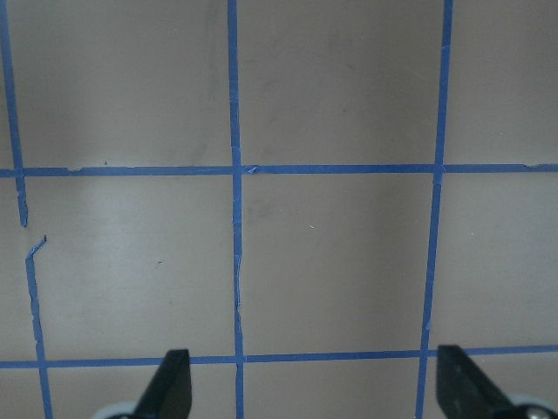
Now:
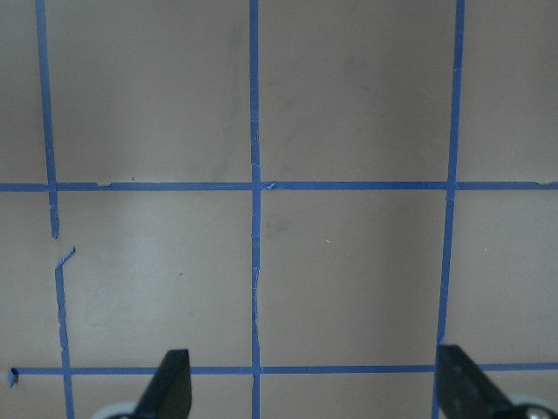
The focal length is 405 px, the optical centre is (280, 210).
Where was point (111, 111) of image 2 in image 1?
[80, 90]
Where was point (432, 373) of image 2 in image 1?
[417, 358]
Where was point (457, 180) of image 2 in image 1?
[444, 162]
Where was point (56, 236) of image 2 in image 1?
[25, 225]
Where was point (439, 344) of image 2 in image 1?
[425, 329]
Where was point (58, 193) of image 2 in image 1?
[26, 179]
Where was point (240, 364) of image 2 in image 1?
[222, 353]
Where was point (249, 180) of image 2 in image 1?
[229, 163]
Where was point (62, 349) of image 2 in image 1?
[36, 342]
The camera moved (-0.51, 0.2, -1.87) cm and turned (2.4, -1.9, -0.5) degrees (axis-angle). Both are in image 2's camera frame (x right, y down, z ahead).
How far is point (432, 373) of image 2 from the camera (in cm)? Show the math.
Match in image 1: (417, 358)
Lens distortion: small
Without the rotation = (417, 358) rotated by (-2.4, 1.9, 0.5) degrees = (433, 381)
Parallax in y = 381 - 373 = 8 px, too small to triangulate
Estimated depth ~ 52.3 cm
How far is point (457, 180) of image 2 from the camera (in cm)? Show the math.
Match in image 1: (444, 162)
Lens distortion: small
Without the rotation = (444, 162) rotated by (-2.4, 1.9, 0.5) degrees = (459, 180)
Parallax in x = 459 - 457 = 2 px, too small to triangulate
Estimated depth ~ 48.5 cm
